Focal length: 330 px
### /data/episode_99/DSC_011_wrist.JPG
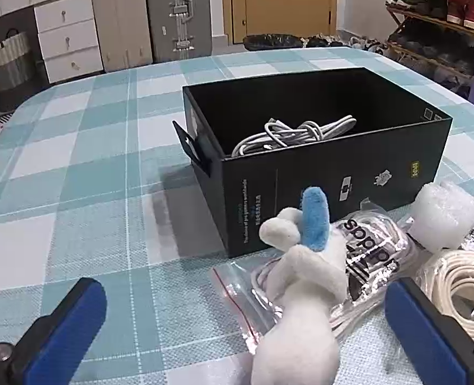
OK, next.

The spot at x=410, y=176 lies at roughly 22 cm from the camera.
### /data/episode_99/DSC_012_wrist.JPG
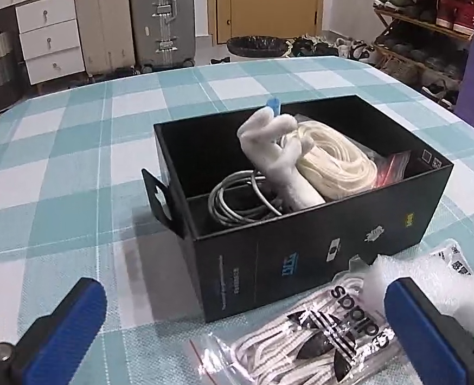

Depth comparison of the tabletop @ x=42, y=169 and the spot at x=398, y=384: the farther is the tabletop @ x=42, y=169.
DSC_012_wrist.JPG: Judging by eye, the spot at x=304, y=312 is 17 cm from the camera.
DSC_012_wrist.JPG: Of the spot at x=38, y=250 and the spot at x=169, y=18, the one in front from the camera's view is the spot at x=38, y=250.
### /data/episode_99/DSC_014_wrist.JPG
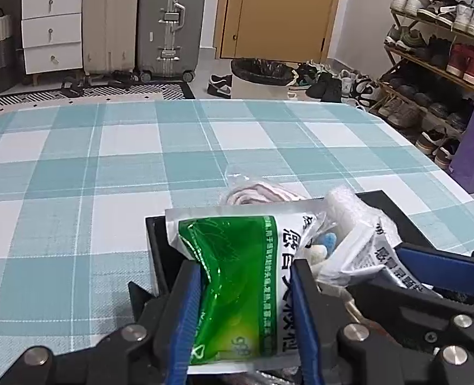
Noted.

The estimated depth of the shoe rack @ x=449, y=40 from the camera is 123 cm.
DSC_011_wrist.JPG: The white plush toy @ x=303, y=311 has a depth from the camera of 13 cm.
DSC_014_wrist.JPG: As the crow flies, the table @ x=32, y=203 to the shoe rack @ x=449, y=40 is 171 cm.
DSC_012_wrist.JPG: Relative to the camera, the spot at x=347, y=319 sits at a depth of 16 cm.
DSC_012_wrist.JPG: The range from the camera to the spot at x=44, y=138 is 36 cm.
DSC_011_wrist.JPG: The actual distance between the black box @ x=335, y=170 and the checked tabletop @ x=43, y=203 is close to 24 cm.
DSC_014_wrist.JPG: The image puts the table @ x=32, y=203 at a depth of 28 cm.
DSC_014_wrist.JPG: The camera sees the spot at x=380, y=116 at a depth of 167 cm.
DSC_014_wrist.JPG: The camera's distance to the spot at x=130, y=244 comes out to 26 cm.
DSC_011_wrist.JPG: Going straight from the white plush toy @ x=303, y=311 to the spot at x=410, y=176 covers 15 cm.
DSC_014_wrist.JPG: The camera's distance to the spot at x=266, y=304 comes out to 11 cm.
